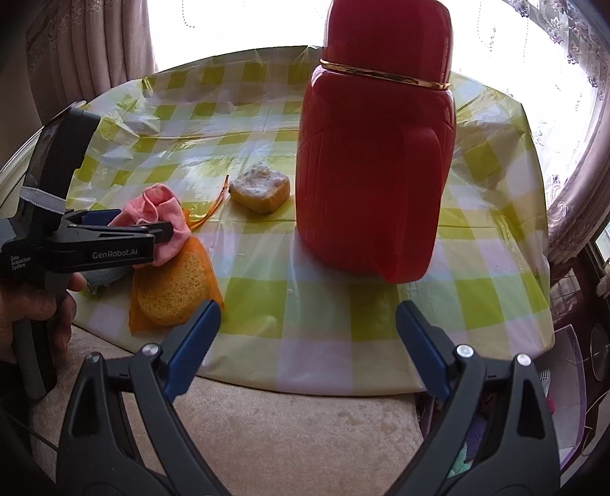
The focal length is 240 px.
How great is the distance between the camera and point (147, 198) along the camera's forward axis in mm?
188

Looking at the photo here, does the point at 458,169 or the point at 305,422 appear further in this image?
the point at 458,169

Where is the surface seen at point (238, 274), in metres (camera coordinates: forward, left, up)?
(0.218, 0.068, -0.035)

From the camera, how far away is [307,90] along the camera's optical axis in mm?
146

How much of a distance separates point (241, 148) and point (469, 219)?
1.243ft

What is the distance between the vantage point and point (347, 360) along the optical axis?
6.47 inches

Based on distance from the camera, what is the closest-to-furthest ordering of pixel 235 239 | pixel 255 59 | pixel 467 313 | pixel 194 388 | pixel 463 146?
1. pixel 194 388
2. pixel 467 313
3. pixel 235 239
4. pixel 463 146
5. pixel 255 59

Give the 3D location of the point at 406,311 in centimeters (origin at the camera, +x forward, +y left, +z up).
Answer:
(10.0, -4.6, -3.5)

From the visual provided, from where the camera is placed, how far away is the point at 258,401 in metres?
0.134

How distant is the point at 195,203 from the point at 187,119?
1.031 feet

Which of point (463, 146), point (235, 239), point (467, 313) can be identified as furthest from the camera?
point (463, 146)

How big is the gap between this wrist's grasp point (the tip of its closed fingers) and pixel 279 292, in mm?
82

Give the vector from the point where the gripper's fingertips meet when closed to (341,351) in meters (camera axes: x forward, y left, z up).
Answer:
(0.040, -0.025, -0.054)

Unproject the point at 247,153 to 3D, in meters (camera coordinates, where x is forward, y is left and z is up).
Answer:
(0.368, 0.103, 0.141)

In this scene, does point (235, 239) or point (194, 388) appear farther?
point (235, 239)

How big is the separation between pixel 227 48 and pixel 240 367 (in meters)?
0.768

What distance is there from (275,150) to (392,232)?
0.278 metres

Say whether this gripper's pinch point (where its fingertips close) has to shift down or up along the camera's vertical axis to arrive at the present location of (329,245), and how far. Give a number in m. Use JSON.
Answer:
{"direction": "up", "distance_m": 0.030}

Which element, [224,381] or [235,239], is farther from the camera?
[235,239]

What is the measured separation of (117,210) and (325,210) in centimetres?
23.1

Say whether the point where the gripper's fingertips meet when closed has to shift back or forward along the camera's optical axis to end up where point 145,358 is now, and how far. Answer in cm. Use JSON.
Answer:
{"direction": "back", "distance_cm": 6.8}

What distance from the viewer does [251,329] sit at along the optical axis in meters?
0.181

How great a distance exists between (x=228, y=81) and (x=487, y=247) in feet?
2.048

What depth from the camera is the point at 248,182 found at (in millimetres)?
271

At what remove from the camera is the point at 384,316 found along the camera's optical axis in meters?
0.188

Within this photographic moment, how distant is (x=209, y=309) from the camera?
10.2 centimetres

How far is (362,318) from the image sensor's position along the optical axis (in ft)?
0.618
